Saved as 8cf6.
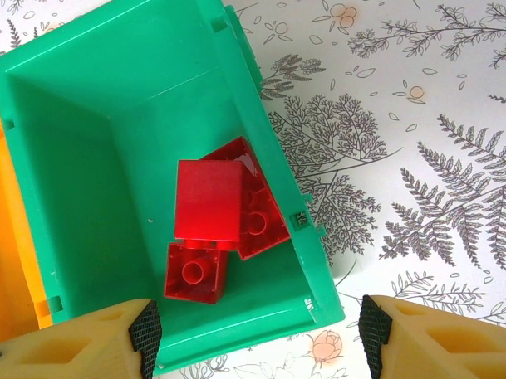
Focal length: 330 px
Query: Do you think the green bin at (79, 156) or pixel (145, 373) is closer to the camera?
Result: Pixel (145, 373).
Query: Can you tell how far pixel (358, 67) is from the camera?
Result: 199 mm.
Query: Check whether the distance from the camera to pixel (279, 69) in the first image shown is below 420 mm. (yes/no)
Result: Yes.
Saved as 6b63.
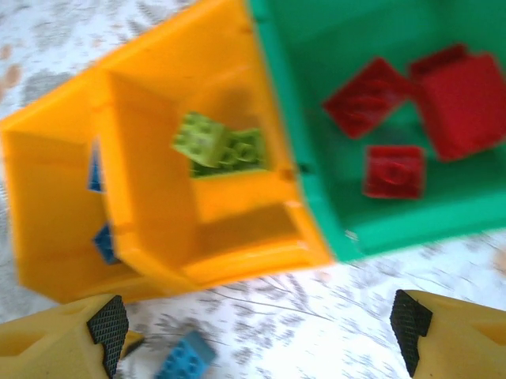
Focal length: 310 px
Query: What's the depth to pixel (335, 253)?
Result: 184 mm.
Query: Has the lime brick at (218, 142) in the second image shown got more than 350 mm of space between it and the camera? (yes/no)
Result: No.
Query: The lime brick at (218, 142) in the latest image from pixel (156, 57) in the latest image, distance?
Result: 74 mm.
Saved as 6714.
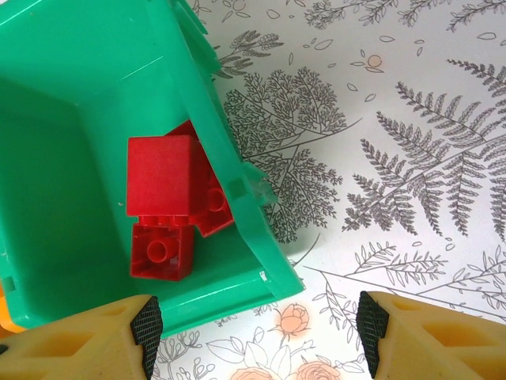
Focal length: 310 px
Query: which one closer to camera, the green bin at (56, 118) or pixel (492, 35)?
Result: Pixel (492, 35).
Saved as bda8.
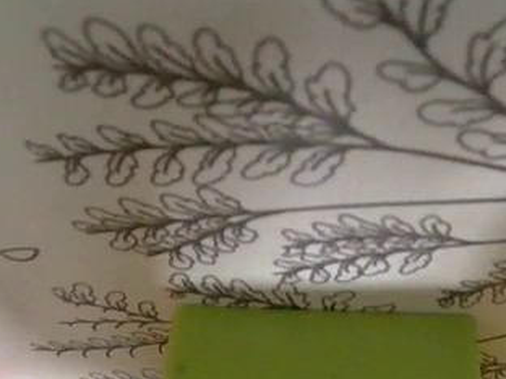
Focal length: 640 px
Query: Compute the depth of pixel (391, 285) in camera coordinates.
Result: 60 mm.
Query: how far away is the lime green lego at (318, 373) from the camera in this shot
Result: 64 mm.
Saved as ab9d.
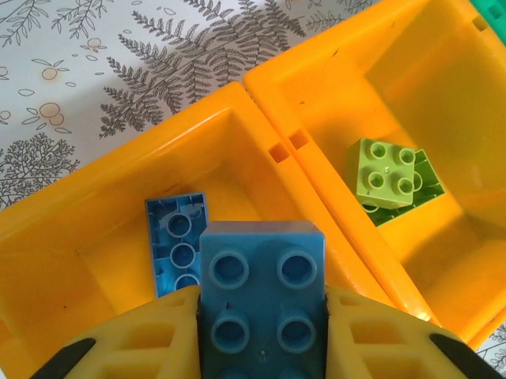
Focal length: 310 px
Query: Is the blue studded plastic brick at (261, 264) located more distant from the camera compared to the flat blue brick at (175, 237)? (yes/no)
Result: No.
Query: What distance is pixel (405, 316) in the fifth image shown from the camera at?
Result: 70 mm.
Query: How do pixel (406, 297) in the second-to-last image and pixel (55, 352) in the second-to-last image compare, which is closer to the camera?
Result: Pixel (406, 297) in the second-to-last image.
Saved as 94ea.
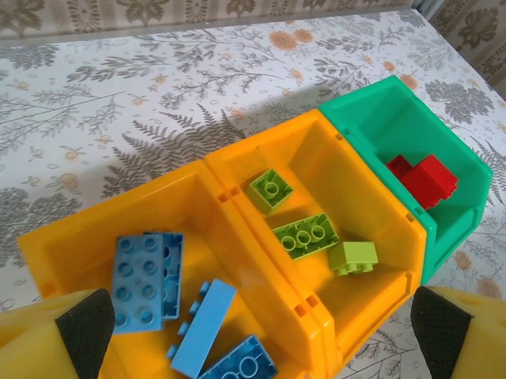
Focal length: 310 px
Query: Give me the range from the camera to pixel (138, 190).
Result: 199 mm.
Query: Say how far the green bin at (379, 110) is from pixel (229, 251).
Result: 243 mm.
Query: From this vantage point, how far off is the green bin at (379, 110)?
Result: 350 mm.
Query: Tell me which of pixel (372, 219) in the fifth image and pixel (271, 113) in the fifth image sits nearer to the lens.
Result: Pixel (271, 113) in the fifth image.
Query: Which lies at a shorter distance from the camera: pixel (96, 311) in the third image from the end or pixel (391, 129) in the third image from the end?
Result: Pixel (391, 129) in the third image from the end.
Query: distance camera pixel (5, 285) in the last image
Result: 221 mm.
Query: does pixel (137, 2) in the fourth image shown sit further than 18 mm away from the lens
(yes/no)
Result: Yes.
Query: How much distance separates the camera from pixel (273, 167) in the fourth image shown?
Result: 47 mm.
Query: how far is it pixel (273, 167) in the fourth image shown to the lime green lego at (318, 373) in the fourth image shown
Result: 26 mm.
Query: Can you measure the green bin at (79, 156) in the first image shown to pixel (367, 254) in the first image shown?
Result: 178 mm.
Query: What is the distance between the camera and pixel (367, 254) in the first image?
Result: 192 mm.
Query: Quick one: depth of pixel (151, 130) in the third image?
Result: 209 mm.
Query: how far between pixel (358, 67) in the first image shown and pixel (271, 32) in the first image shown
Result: 61 mm.
